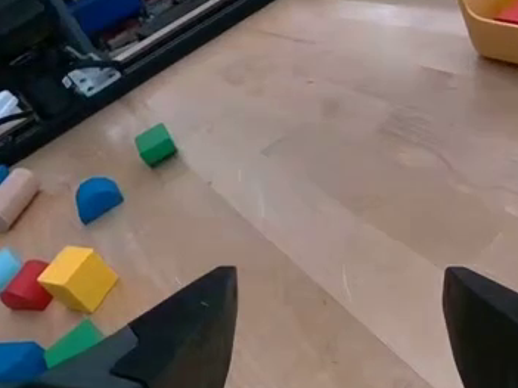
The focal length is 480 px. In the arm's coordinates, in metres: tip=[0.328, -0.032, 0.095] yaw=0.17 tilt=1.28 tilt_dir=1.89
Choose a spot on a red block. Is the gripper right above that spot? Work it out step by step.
Red block: at (24, 295)
Going straight down, the gripper lands: below the image
Error right in the image ≈ -0.249 m
Error up in the image ≈ 0.136 m
Image right, in the arm's axes = (cos(yaw), sin(yaw)) = (cos(0.17), sin(0.17)) = (0.986, 0.169)
Image up, in the arm's axes = (-sin(yaw), cos(yaw)) = (-0.169, 0.986)
Move = error right * image right + error up * image up = -0.249 * (0.986, 0.169) + 0.136 * (-0.169, 0.986) = (-0.268, 0.092) m
Goal = tip + move = (0.328, -0.032) + (-0.268, 0.092) = (0.060, 0.060) m
Length of the move = sqrt((-0.268)^2 + 0.092^2) = 0.283 m
Lined up (within 0.02 m)? 0.283 >= 0.02, so no
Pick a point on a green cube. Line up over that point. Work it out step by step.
Green cube: at (74, 340)
Going straight down, the gripper lands: below the image
Error right in the image ≈ -0.177 m
Error up in the image ≈ 0.079 m
Image right, in the arm's axes = (cos(yaw), sin(yaw)) = (cos(0.17), sin(0.17)) = (0.986, 0.169)
Image up, in the arm's axes = (-sin(yaw), cos(yaw)) = (-0.169, 0.986)
Move = error right * image right + error up * image up = -0.177 * (0.986, 0.169) + 0.079 * (-0.169, 0.986) = (-0.188, 0.048) m
Goal = tip + move = (0.328, -0.032) + (-0.188, 0.048) = (0.140, 0.016) m
Length of the move = sqrt((-0.188)^2 + 0.048^2) = 0.194 m
Lined up before moving (within 0.02 m)? 0.194 >= 0.02, so no
